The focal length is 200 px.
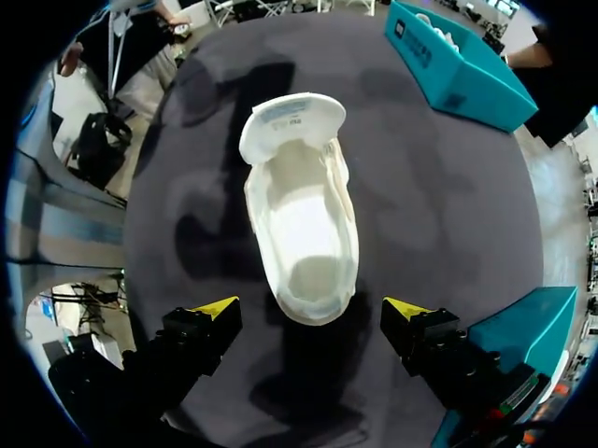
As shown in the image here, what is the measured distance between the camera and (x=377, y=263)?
0.802 ft

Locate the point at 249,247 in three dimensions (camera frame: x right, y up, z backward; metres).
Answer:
(-0.083, -0.025, -0.255)

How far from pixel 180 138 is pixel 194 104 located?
0.316ft

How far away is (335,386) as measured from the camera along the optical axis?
21.8cm

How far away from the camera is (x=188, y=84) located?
32.7 cm

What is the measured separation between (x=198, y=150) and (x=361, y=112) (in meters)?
0.288

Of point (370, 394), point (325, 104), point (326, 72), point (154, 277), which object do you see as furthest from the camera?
point (326, 72)

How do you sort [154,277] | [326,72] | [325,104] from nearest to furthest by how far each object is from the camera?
[325,104]
[154,277]
[326,72]

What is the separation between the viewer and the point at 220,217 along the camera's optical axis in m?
0.263

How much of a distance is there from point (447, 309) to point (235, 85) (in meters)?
0.564

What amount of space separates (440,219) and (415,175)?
0.255 feet

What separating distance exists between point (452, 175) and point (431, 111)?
5.54 inches

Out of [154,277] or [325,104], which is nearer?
[325,104]

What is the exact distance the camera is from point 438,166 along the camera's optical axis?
10.34 inches

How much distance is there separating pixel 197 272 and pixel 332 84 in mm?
397

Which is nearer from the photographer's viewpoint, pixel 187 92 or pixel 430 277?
pixel 430 277

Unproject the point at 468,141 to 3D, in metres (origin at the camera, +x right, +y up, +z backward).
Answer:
(0.311, 0.175, -0.269)

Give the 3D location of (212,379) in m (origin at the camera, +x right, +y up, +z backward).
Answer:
(-0.164, -0.248, -0.223)

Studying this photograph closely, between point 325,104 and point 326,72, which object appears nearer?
point 325,104

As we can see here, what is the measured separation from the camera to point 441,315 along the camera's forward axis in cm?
7.0

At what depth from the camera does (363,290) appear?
9.45 inches

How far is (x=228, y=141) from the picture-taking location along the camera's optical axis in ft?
0.931

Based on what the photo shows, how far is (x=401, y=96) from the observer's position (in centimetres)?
28.7
